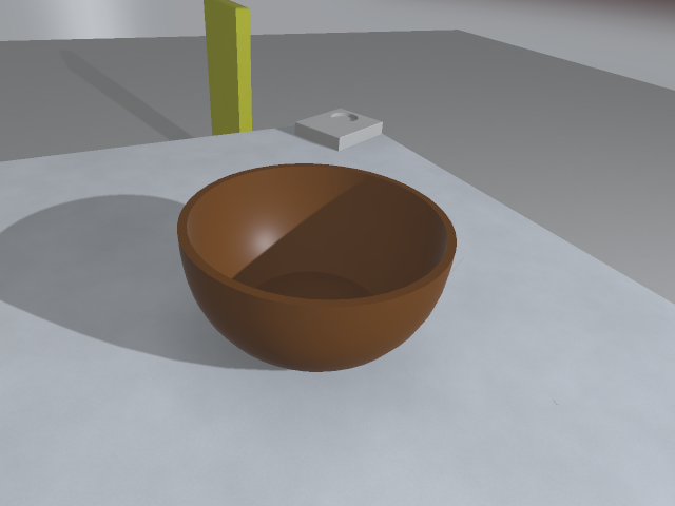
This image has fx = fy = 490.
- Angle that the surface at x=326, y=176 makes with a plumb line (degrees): 1
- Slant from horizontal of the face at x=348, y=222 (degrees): 71
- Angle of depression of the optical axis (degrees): 33
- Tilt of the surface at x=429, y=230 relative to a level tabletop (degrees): 86
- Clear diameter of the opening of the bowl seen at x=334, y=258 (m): 0.122
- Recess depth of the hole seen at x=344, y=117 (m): 0.004
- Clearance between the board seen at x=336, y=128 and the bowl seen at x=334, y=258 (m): 0.196
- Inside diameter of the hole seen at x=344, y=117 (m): 0.030
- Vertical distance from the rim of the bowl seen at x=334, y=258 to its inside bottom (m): 0.059
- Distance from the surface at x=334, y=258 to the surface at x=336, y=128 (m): 0.241
